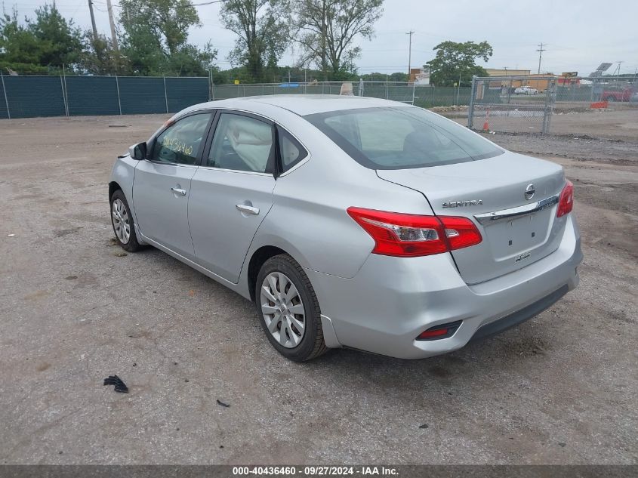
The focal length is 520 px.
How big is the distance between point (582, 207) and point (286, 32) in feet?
171

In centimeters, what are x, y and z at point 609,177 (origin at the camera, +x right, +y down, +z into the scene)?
(520, -109, 924)

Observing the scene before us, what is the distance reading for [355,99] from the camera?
407cm

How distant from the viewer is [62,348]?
3.56 meters

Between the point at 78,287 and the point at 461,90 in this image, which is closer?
the point at 78,287

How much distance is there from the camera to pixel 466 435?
2.66 meters

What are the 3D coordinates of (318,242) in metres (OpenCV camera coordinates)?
(0.00, 0.02, 2.90)

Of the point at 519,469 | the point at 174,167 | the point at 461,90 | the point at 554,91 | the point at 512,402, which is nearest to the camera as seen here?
the point at 519,469

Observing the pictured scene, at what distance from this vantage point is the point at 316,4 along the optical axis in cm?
5328

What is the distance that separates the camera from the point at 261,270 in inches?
134

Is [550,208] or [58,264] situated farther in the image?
[58,264]

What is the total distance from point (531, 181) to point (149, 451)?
2510mm

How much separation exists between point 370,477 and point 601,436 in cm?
122

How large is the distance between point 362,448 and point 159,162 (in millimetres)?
3124

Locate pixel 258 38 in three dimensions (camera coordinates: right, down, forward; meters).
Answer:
(-6.36, -21.14, 54.41)

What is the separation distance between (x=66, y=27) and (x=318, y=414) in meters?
44.7

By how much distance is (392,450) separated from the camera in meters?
2.56

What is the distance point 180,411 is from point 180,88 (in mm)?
32830

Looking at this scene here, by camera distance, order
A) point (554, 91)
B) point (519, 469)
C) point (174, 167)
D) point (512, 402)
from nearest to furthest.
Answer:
point (519, 469) < point (512, 402) < point (174, 167) < point (554, 91)

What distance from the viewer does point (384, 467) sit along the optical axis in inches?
97.0

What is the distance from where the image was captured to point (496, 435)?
2656 mm

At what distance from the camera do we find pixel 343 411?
288cm

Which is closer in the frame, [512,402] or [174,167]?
[512,402]
